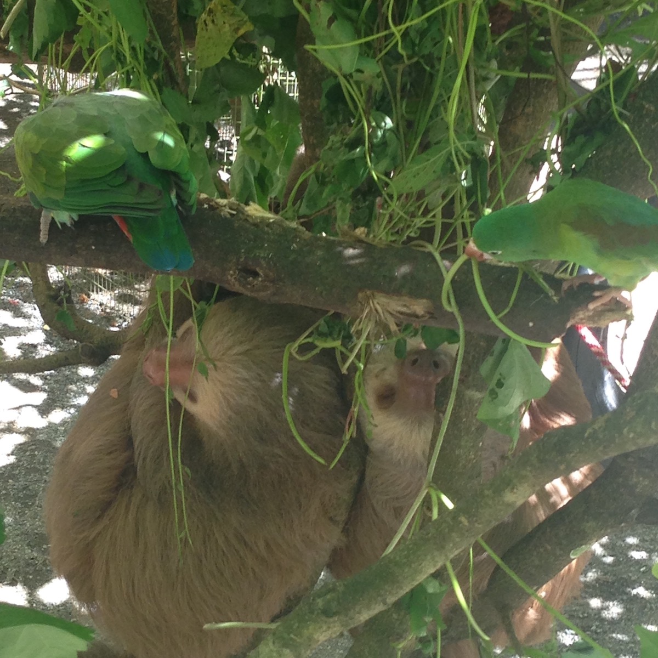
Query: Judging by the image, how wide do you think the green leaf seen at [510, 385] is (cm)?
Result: Approx. 6.2 cm
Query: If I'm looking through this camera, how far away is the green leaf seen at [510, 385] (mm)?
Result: Approx. 1084 mm
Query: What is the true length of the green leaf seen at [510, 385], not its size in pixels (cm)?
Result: Approx. 9.0 cm
